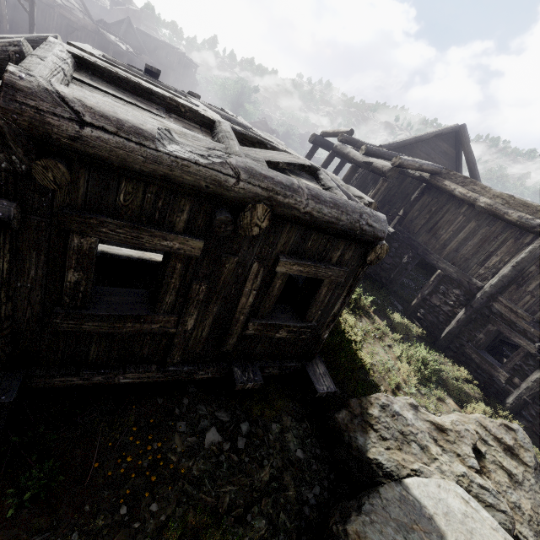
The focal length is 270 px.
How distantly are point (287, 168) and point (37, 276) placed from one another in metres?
3.77

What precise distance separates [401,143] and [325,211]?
48.9 ft

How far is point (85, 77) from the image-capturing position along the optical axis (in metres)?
3.39

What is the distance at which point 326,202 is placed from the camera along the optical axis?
3.49 meters

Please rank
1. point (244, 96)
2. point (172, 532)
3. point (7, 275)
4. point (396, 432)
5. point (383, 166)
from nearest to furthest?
point (7, 275), point (172, 532), point (396, 432), point (383, 166), point (244, 96)

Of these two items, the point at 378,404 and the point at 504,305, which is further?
the point at 504,305

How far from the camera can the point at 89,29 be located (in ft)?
101

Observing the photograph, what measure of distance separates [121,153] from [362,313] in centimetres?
901

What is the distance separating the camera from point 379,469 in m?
4.10

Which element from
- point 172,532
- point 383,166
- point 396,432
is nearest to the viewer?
point 172,532

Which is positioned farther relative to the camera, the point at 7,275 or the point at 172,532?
the point at 172,532

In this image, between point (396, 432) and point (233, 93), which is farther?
point (233, 93)

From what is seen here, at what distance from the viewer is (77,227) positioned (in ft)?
8.20

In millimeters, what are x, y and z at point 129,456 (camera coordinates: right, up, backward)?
(-1671, -2223, -3211)

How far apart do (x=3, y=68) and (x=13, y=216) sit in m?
2.57

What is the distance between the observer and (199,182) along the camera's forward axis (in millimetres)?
2680

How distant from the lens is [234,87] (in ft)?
176

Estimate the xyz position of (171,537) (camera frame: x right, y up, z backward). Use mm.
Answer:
(-1034, -2809, -2840)

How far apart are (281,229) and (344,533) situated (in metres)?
3.40

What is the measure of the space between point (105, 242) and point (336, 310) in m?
4.89

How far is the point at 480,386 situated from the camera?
8.65m

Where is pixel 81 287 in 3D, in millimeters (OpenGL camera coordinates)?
(-1975, -181, -2828)

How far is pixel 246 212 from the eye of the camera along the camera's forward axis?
3.05m
